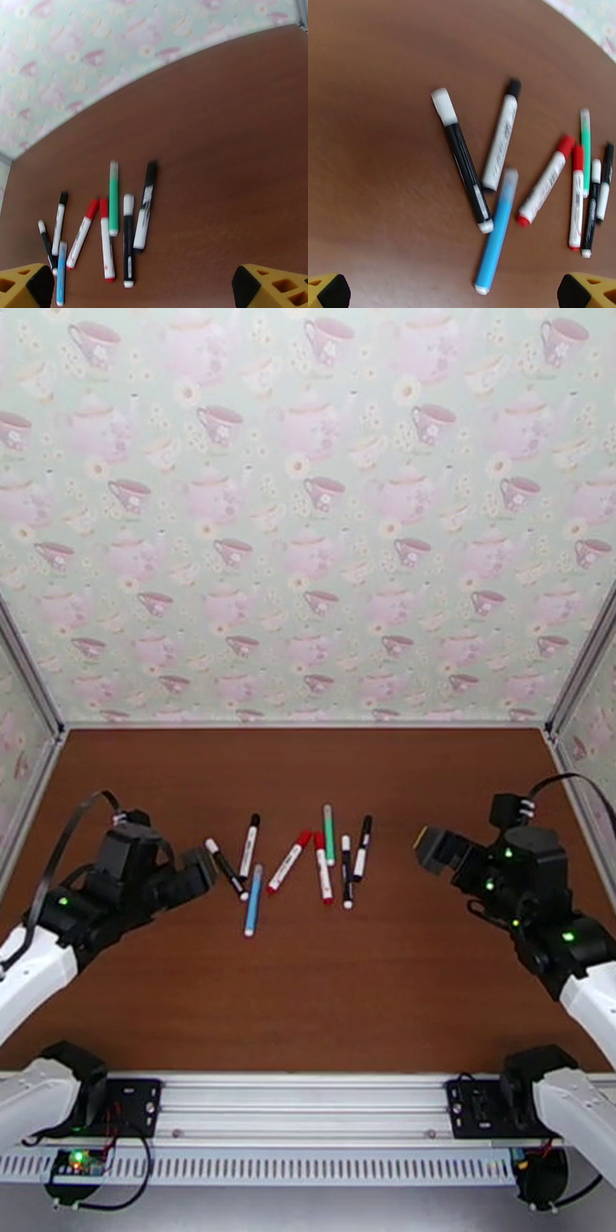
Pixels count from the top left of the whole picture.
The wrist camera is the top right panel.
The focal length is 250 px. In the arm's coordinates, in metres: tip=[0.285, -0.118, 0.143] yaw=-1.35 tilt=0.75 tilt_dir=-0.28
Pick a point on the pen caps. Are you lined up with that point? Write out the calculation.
Pen caps: pixel (514, 87)
Spot straight below the gripper: (395, 242)
Gap right in the image ≈ 0.131 m
Gap up in the image ≈ 0.174 m
Image right, in the arm's axes = (cos(yaw), sin(yaw)) = (cos(-1.35), sin(-1.35)) = (0.219, -0.976)
Image up, in the arm's axes = (-sin(yaw), cos(yaw)) = (0.976, 0.219)
Move = gap right · image right + gap up · image up = 0.131 · (0.219, -0.976) + 0.174 · (0.976, 0.219) = (0.199, -0.090) m
Goal = tip + move = (0.285, -0.118) + (0.199, -0.090) = (0.484, -0.208) m
Distance to move = √(0.199² + (-0.090)²) = 0.218 m
Lined up (within 0.02 m)? 0.218 ≥ 0.02, so no
